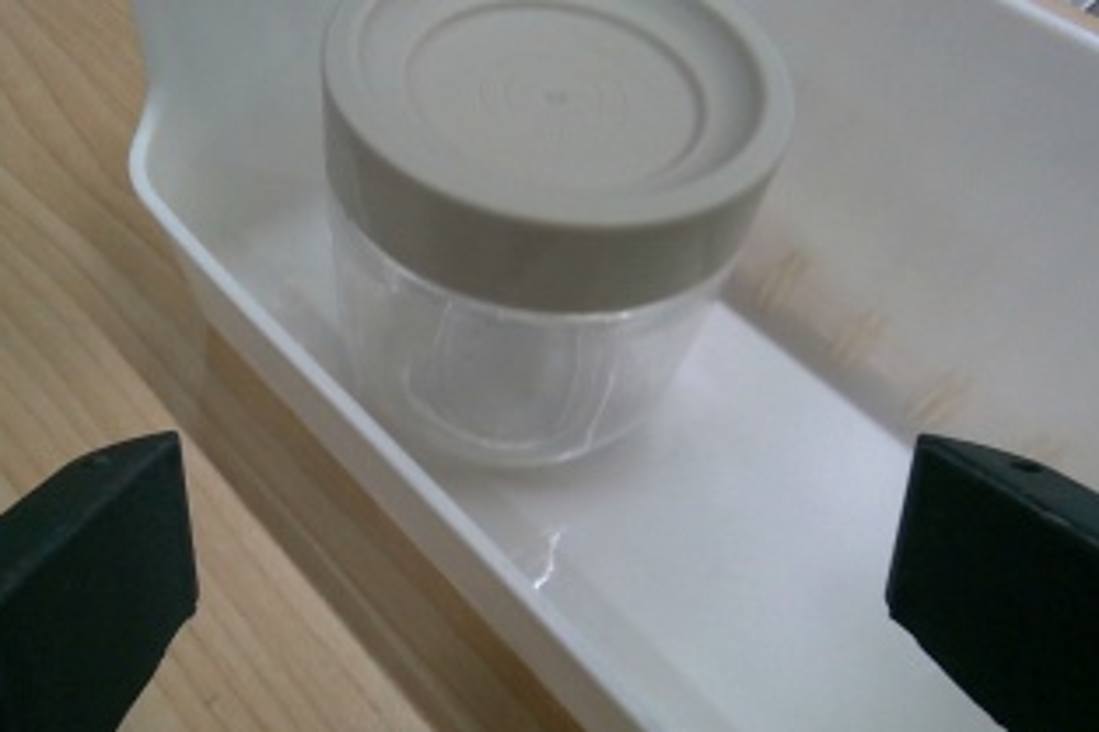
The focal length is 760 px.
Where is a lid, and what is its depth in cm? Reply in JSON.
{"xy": [558, 131], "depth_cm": 12.5}
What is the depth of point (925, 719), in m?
0.16
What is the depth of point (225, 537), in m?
0.17
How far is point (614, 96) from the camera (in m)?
0.13
